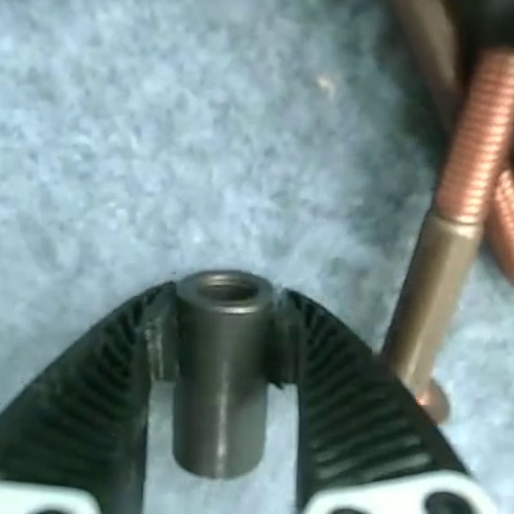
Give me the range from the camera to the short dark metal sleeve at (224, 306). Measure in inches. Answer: about 4.1 in
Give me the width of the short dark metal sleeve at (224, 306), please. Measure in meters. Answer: about 0.016 m
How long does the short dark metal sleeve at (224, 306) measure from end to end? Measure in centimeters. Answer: about 3.6 cm
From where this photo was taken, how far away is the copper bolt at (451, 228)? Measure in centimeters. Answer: about 10.3 cm
